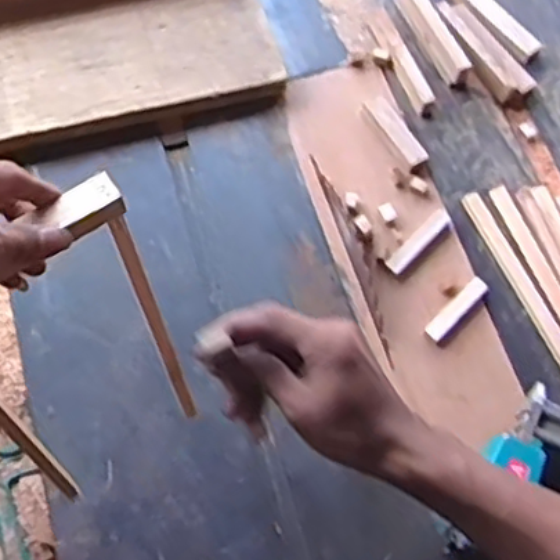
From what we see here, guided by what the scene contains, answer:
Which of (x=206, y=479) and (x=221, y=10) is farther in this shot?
(x=221, y=10)

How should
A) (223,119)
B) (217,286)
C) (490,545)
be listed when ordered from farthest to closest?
(223,119), (217,286), (490,545)

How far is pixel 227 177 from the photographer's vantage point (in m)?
0.87

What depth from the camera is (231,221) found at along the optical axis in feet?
2.80

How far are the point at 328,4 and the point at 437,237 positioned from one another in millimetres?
333

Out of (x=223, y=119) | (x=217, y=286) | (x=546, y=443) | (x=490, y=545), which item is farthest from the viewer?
(x=223, y=119)

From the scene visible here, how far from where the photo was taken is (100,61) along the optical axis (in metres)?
0.90

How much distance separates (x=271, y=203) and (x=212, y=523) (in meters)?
0.33

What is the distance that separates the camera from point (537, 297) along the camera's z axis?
2.719ft

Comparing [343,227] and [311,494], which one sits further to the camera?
[343,227]

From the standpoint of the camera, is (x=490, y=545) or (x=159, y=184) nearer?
(x=490, y=545)

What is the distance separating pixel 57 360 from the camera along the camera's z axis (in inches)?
30.59

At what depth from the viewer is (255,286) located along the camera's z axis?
32.47 inches

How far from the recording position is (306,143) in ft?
2.92

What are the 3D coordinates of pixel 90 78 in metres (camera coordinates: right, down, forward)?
(-0.208, -0.221, 0.884)

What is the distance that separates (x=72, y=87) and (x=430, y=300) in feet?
1.45

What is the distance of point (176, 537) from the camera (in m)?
0.72

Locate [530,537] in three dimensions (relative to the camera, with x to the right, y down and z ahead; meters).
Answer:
(0.137, 0.142, 0.458)

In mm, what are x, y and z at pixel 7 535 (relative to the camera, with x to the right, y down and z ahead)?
(-455, 426, 1349)

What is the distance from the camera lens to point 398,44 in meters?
0.93

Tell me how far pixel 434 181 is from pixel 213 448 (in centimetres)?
37.1

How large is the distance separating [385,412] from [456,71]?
559 millimetres

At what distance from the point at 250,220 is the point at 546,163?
331 mm
